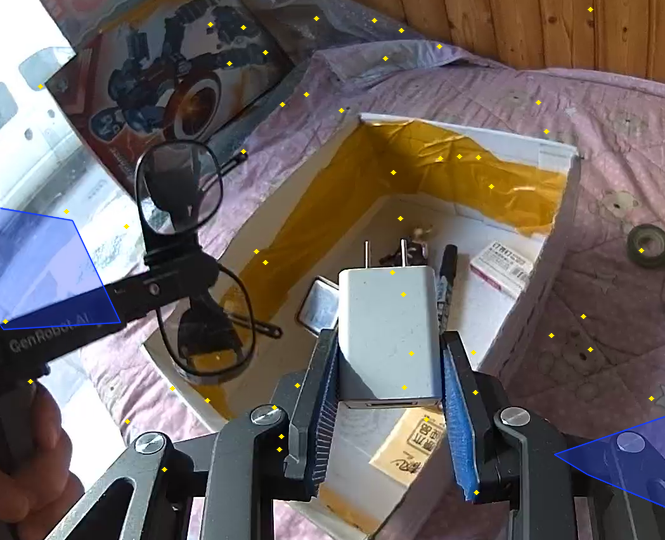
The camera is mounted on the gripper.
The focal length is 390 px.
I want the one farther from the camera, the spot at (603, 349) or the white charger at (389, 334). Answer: spot at (603, 349)
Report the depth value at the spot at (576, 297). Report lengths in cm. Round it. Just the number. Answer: 30
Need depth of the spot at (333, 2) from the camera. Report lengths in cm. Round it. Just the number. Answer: 65
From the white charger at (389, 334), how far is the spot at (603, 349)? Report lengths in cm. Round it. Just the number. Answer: 26
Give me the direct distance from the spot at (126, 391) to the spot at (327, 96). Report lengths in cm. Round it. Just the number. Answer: 60
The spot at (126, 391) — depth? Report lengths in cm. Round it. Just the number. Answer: 42
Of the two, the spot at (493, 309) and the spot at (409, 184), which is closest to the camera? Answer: spot at (493, 309)
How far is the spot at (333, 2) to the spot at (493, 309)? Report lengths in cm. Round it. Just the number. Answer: 67
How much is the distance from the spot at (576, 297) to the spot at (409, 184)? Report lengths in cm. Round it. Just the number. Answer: 21
